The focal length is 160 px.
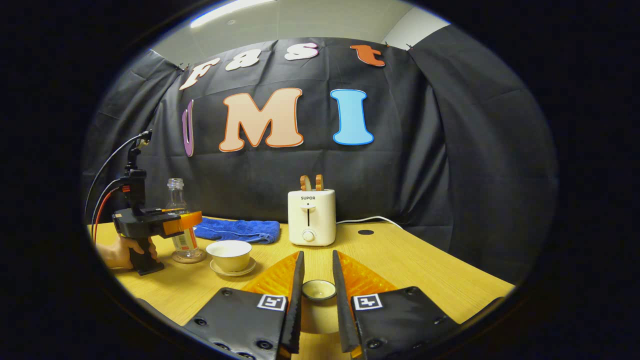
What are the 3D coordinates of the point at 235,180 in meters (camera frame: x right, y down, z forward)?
(-0.384, -0.018, 0.643)

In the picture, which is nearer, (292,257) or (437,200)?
(292,257)

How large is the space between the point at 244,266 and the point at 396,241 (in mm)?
414

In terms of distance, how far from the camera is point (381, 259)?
12.32 inches

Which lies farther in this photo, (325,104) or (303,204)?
(325,104)

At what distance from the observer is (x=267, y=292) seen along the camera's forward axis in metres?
0.071

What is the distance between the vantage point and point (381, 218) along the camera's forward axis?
63.7cm

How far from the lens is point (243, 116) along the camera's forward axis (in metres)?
0.591

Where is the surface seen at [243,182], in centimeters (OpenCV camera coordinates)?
(-34.0, -0.6, 64.6)

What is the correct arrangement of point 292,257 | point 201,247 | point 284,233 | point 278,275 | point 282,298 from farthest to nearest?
point 284,233
point 201,247
point 292,257
point 278,275
point 282,298

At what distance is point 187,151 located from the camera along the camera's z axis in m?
0.598

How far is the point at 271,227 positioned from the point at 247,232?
96 millimetres

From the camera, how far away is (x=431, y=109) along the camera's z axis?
21.83 inches

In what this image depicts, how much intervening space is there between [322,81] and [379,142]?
0.429 m

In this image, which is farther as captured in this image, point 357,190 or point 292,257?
point 357,190

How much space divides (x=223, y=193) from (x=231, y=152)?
0.220m

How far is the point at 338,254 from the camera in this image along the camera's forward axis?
0.435 ft

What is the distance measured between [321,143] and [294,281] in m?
0.605

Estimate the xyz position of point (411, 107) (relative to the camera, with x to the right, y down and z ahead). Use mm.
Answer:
(433, -410, 583)

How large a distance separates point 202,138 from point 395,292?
88.6cm

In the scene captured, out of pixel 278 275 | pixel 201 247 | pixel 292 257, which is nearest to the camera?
pixel 278 275

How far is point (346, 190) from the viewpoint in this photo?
0.640 meters

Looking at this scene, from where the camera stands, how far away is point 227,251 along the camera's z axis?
0.246 meters
